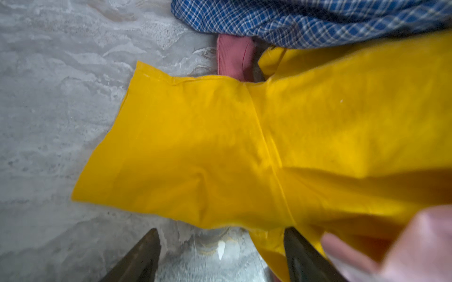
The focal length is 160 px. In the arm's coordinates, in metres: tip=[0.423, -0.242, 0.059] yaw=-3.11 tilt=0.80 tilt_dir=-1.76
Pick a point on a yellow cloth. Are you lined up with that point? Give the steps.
Yellow cloth: at (319, 149)
Going straight down, the gripper lands at: (214, 230)
Gap right in the image ≈ 0.049 m
Gap up in the image ≈ 0.044 m
Image right, in the arm's axes = (cos(yaw), sin(yaw)) = (cos(-3.11), sin(-3.11)) = (-1.000, -0.032)
Image up, in the arm's axes = (-sin(yaw), cos(yaw)) = (0.032, -1.000)
Move = gap right × image right + gap up × image up = 0.049 × (-1.000, -0.032) + 0.044 × (0.032, -1.000) = (-0.048, -0.046) m
Goal = tip + move = (0.423, -0.242) + (-0.048, -0.046) = (0.375, -0.288) m
Length of the move = √((-0.048)² + (-0.046)²) = 0.066 m
Lined up (within 0.02 m)? 0.066 ≥ 0.02, so no
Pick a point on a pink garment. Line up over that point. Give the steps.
Pink garment: at (234, 47)
Going straight down, the gripper lands at: (214, 230)
Gap right in the image ≈ 0.019 m
Gap up in the image ≈ 0.156 m
Image right, in the arm's axes = (cos(yaw), sin(yaw)) = (cos(-3.11), sin(-3.11)) = (-1.000, -0.032)
Image up, in the arm's axes = (-sin(yaw), cos(yaw)) = (0.032, -1.000)
Move = gap right × image right + gap up × image up = 0.019 × (-1.000, -0.032) + 0.156 × (0.032, -1.000) = (-0.014, -0.157) m
Goal = tip + move = (0.423, -0.242) + (-0.014, -0.157) = (0.409, -0.399) m
Length of the move = √((-0.014)² + (-0.157)²) = 0.158 m
Lined up already (within 0.02 m)? 0.158 ≥ 0.02, so no
